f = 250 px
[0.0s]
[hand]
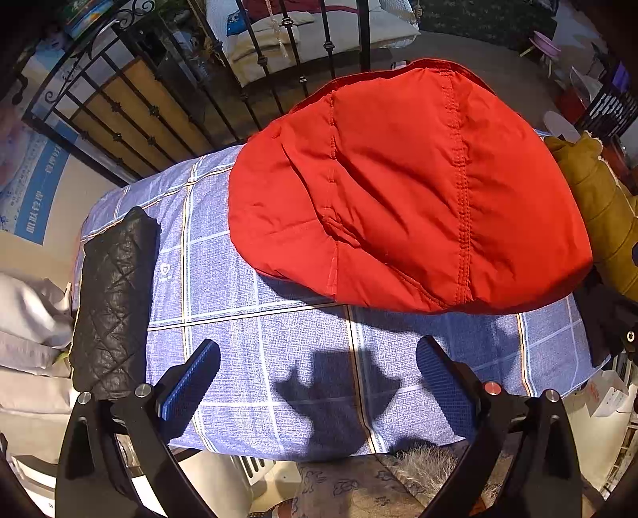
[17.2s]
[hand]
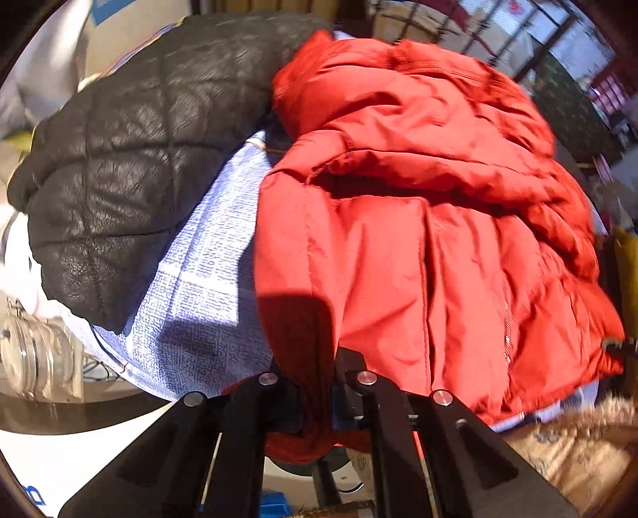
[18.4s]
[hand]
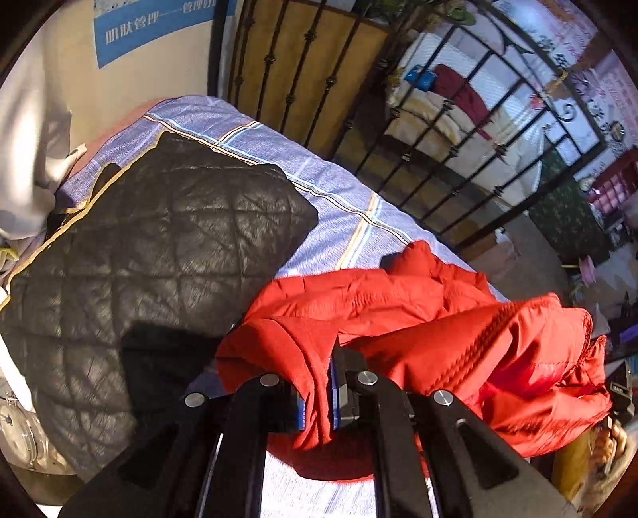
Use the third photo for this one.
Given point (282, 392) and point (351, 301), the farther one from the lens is point (351, 301).
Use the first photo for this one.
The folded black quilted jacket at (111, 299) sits 14.1in from the camera.
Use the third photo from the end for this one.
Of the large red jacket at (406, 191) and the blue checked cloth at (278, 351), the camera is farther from the blue checked cloth.
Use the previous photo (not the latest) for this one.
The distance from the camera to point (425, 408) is 2.6in.
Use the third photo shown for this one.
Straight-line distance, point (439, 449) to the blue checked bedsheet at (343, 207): 17.6in.
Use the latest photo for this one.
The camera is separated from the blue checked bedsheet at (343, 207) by 18.2in.
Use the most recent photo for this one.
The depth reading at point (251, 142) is 18.9in.
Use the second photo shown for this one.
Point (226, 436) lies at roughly 2.0in from the camera.
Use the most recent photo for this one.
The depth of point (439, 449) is 1.9in.
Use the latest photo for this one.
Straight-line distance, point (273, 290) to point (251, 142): 14.7in.
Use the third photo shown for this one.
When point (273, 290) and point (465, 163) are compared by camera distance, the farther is point (465, 163).
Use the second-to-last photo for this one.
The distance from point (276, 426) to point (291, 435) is 0.9in.
